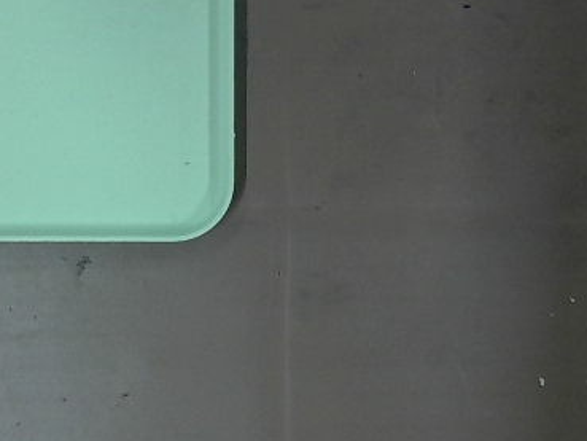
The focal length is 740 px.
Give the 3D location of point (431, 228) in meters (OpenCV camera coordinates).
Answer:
(0.081, 0.005, 0.444)

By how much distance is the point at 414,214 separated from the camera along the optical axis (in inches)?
17.42

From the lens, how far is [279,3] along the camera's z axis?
1.406ft

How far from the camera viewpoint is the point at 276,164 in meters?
0.433

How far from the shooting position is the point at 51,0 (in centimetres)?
41.5

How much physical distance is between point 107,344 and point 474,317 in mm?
220

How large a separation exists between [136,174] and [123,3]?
0.096 m

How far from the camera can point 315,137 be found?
0.435m

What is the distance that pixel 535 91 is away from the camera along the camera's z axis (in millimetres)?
445

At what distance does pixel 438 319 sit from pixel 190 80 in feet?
0.667

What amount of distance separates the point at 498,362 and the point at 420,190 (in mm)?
115

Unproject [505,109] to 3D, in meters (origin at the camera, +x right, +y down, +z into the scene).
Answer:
(0.123, -0.065, 0.444)

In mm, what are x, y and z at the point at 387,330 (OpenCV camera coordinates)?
(56, 66, 445)

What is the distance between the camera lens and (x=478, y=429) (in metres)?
0.453

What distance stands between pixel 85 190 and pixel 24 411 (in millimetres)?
138

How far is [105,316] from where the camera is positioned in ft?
1.407

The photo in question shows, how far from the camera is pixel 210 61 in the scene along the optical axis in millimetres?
426

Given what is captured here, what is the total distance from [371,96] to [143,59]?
133 millimetres
